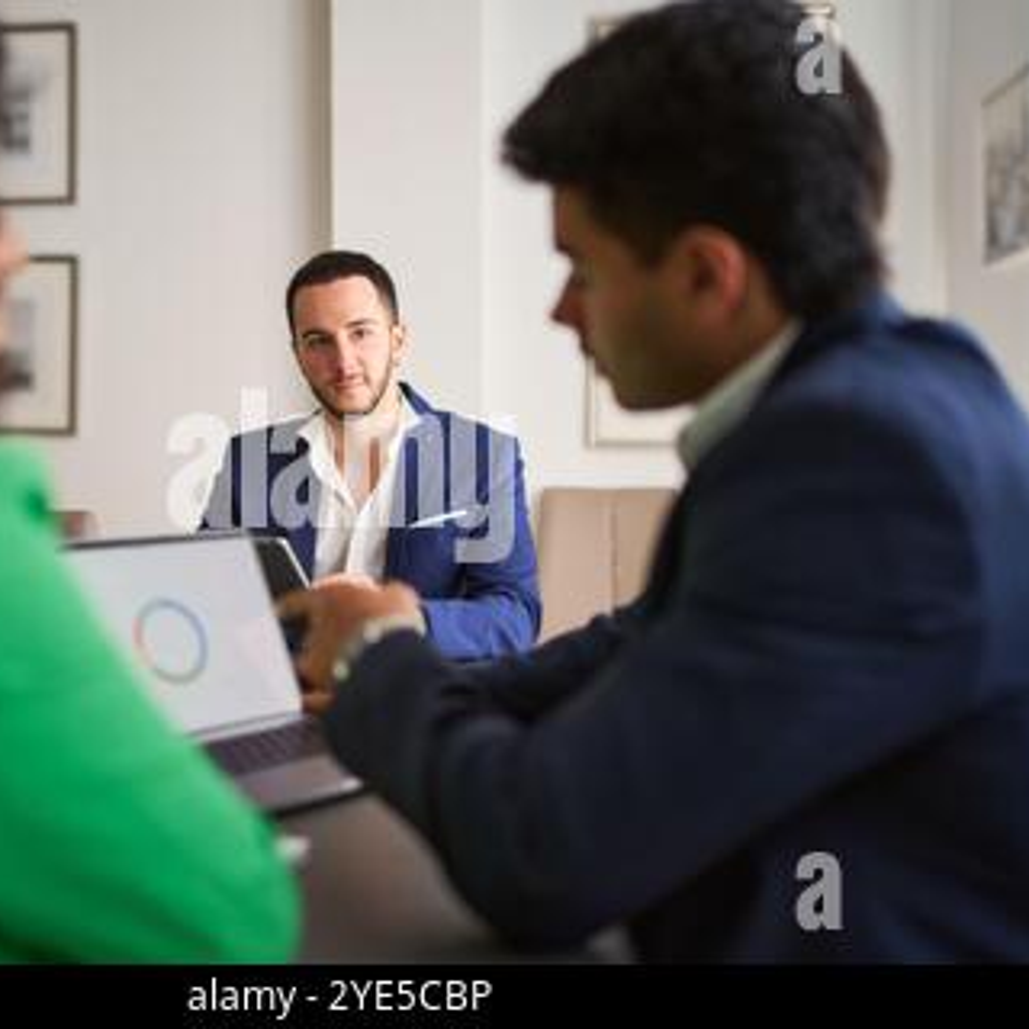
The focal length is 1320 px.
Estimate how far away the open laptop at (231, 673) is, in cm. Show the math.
Edge pixels: (201, 531), (277, 816)
True size ≈ 26.4 cm
Size in the image = √((277 - 201)² + (816 - 531)²) = 295 px
Depth = focal length · true size / size in the image = 1320 · 26.4 / 295 = 118.1 cm
